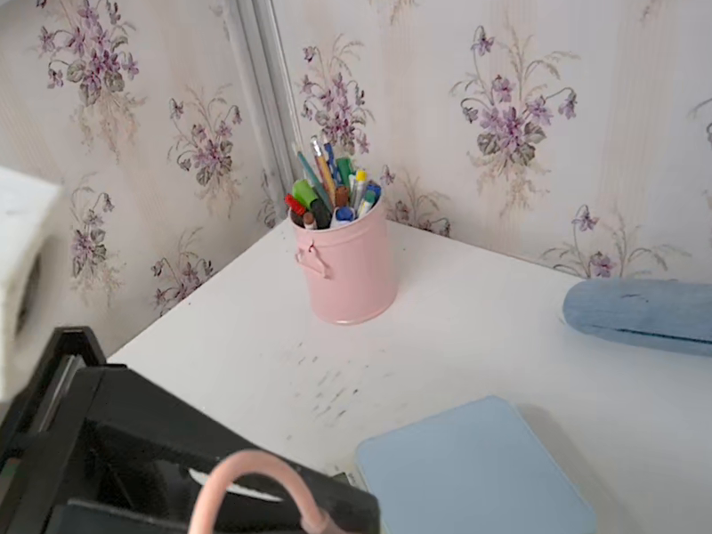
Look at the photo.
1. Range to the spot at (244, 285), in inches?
around 30 in
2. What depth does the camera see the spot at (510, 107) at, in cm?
around 67 cm
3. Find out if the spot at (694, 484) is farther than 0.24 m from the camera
yes
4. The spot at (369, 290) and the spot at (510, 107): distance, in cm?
around 21 cm
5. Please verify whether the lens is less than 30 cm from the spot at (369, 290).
no
